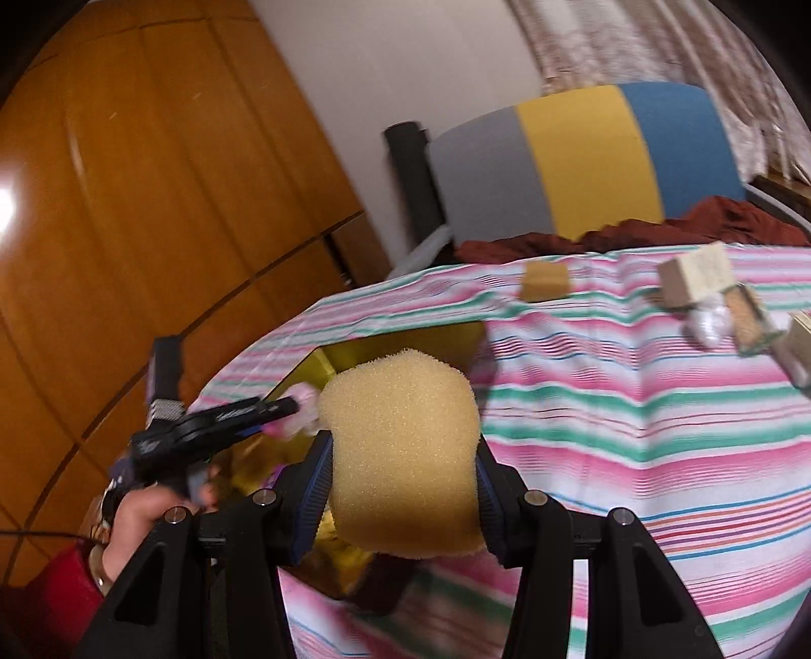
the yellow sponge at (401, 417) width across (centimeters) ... 4.6
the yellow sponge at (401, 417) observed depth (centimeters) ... 9.7
